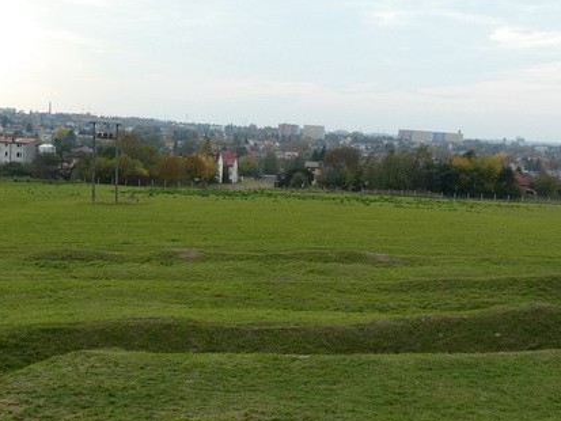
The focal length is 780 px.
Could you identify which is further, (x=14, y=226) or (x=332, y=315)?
(x=14, y=226)

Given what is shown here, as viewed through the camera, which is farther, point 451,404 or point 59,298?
point 59,298

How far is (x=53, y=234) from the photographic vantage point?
153 feet

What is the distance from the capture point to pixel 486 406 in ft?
56.2

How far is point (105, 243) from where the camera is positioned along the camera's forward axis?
4268 centimetres

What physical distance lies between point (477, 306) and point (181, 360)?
13.4 meters

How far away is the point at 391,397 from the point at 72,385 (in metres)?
7.22

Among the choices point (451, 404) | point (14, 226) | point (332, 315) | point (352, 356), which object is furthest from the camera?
point (14, 226)

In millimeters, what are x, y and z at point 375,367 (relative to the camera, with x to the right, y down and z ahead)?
(2449, 4049, 19599)

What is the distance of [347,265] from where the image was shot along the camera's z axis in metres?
36.1

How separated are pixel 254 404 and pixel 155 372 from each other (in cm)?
296

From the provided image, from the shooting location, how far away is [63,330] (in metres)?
21.7

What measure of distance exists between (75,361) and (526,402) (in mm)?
10861

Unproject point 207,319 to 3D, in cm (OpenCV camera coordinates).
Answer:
(-222, 337, 2353)

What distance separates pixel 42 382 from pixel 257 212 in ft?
158

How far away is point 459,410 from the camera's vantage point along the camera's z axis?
1679 centimetres

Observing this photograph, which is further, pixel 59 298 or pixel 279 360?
pixel 59 298

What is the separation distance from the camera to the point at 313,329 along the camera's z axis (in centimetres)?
2273

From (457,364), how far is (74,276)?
18.0m

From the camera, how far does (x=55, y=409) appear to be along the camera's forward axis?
1583cm

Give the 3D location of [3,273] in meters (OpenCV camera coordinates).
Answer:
(-11.48, 2.71, 32.63)

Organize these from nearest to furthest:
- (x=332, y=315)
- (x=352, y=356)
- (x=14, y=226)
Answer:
1. (x=352, y=356)
2. (x=332, y=315)
3. (x=14, y=226)

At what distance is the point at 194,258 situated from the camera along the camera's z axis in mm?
37253
